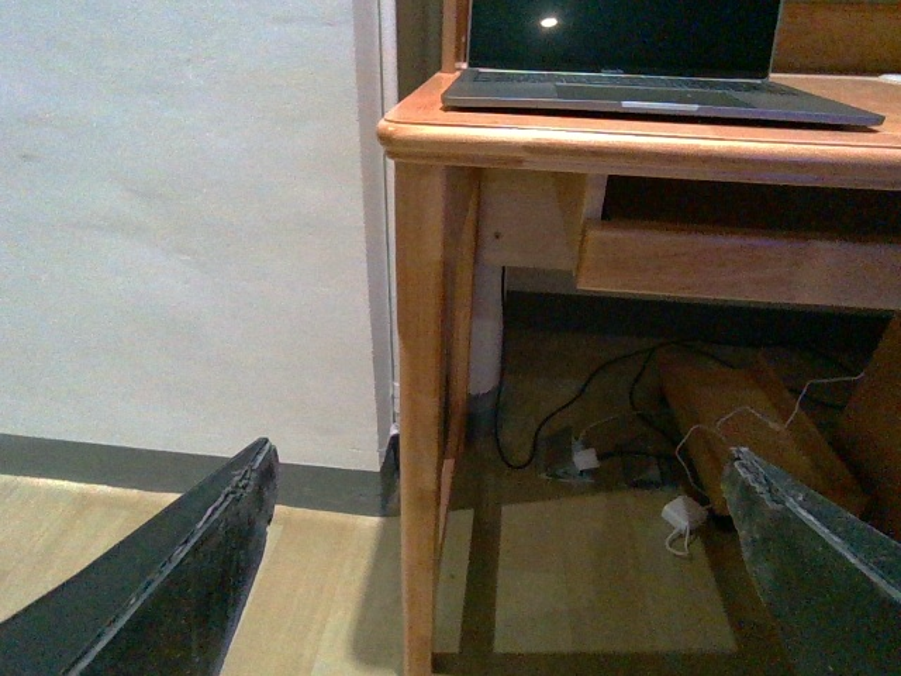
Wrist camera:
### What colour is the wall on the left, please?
White or pale grey

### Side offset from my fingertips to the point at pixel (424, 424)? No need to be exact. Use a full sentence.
Measured sideways from the fingers, the position of the point at pixel (424, 424) is 3 cm left.

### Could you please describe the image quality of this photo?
Grainy and rather dim

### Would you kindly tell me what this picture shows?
An open laptop sits on a wooden desk beside a pale wall, with cables and adapters on the floor underneath and two dark gripper fingers at the lower edges.

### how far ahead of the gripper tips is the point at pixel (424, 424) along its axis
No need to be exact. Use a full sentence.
Along the gripper's pointing direction, the point at pixel (424, 424) lies ahead of the fingertips by 33 cm.

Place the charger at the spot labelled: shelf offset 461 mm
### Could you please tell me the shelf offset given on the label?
461 mm

